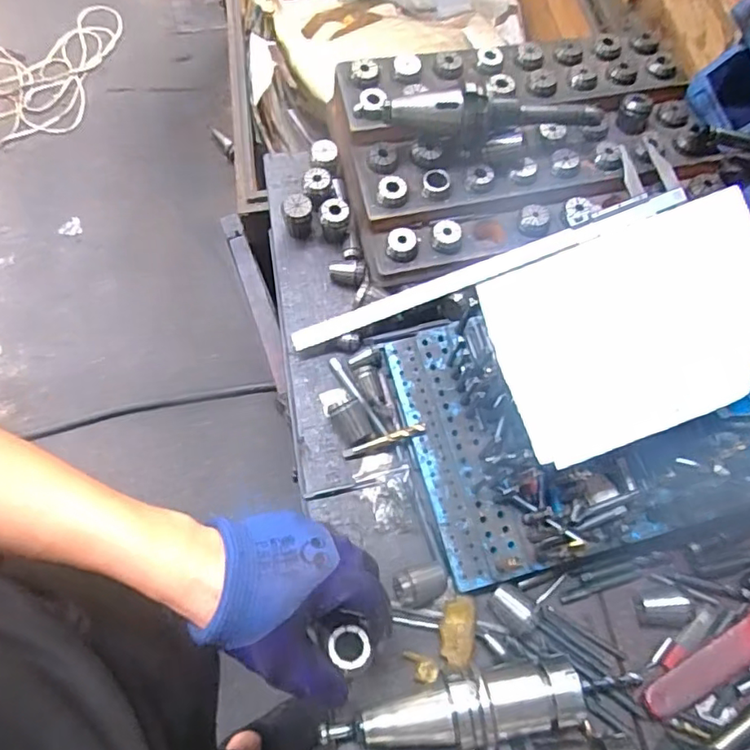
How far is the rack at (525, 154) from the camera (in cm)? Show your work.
Edge pixels: (345, 182), (685, 89)
Real size ≈ 36.5 cm
Apparent size = √((685 − 345)² + (182 − 89)²) = 352 px
Focal length ≈ 570 px
Depth = focal length × real size / apparent size = 570 × 36.5 / 352 = 59.1 cm
